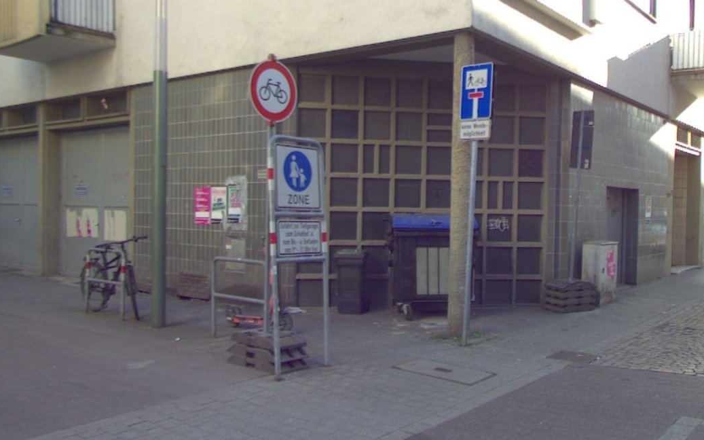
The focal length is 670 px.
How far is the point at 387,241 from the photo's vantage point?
33.8ft

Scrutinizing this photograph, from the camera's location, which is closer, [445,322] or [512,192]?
[445,322]

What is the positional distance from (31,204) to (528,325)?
12438 millimetres

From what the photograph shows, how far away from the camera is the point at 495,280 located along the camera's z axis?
1063cm

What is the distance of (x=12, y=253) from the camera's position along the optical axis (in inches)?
667

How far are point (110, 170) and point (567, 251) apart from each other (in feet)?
30.0

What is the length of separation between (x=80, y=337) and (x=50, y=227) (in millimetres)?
7763

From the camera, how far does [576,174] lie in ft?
35.1

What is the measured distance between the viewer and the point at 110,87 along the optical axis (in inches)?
514

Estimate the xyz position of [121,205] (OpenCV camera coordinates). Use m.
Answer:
(-4.60, -0.28, 13.82)

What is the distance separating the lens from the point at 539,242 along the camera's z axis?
34.9 feet

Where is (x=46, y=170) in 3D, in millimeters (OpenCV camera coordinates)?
(-6604, -1049, 15060)

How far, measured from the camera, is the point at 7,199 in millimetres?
17058

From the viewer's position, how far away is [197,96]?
37.7 feet

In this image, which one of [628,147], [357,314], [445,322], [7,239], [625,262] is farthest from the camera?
[7,239]

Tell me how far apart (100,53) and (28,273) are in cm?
525

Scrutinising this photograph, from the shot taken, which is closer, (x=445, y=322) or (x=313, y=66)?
(x=445, y=322)

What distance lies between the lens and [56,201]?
15.2m

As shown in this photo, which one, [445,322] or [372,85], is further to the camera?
[372,85]

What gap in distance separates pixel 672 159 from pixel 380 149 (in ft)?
27.6

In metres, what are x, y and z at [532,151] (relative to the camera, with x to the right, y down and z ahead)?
(2.90, -1.05, 10.62)

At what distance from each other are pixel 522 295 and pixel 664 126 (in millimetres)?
6471

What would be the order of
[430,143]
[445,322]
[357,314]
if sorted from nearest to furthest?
[445,322] → [357,314] → [430,143]
